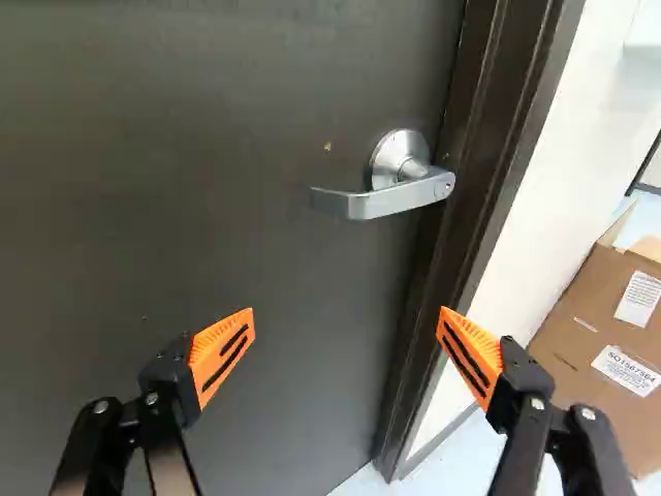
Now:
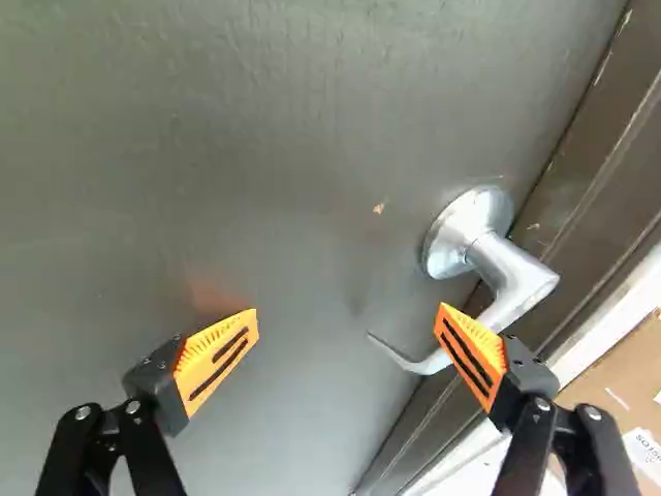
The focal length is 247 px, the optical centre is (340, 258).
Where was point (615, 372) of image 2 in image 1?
[578, 303]
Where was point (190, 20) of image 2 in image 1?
[202, 34]
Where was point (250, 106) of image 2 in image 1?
[237, 79]
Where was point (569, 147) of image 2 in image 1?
[453, 94]
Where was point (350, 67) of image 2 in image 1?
[291, 52]
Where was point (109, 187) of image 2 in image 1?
[162, 133]
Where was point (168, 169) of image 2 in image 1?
[194, 121]
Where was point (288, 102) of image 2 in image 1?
[258, 76]
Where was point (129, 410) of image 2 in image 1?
on the gripper
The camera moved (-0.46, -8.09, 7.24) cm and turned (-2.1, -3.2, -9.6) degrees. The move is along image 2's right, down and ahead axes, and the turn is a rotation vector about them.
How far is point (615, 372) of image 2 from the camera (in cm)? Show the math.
Match in image 1: (578, 303)
Lens distortion: too large to triangulate
Estimated depth ≈ 69.7 cm
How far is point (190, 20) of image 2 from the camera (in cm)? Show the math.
Match in image 1: (202, 34)
Lens distortion: too large to triangulate
Estimated depth ≈ 7.8 cm
